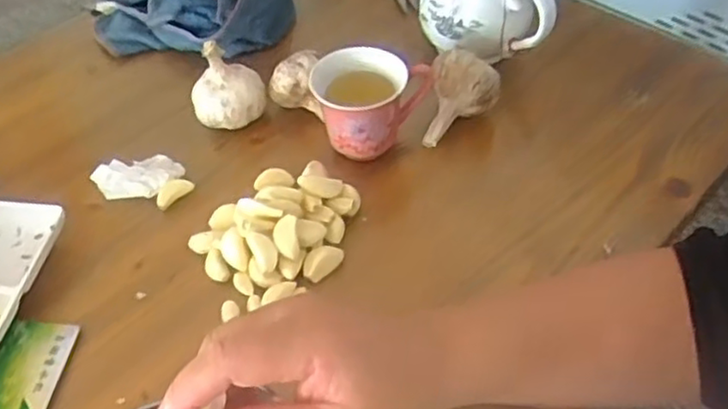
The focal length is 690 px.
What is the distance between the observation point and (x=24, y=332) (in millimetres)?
469

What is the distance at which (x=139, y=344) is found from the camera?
0.458m

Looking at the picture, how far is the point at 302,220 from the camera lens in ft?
1.610

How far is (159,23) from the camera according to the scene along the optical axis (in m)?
0.657

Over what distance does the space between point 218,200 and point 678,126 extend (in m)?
0.377

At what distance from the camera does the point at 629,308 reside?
388mm

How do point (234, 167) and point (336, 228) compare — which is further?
point (234, 167)

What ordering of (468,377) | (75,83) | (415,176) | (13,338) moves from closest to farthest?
(468,377)
(13,338)
(415,176)
(75,83)

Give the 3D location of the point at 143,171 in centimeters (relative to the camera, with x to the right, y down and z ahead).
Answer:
(-17.3, -2.6, 54.3)

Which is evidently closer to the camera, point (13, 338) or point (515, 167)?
point (13, 338)

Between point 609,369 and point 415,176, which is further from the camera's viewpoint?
point 415,176

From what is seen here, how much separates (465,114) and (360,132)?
0.325 ft

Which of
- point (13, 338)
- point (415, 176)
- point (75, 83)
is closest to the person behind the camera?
point (13, 338)

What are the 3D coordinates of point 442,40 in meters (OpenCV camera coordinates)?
(0.068, -0.142, 0.600)

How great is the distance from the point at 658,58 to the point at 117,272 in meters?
0.501

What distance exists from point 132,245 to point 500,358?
292 mm

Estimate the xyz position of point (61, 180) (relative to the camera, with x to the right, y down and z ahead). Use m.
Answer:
(-0.251, -0.020, 0.572)

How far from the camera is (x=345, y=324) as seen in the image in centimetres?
33.4

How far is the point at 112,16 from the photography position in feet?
2.279

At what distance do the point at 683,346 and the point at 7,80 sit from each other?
0.640 meters

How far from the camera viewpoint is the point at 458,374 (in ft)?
1.176

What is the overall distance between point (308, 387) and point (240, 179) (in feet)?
0.865

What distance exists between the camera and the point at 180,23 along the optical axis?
2.147 ft
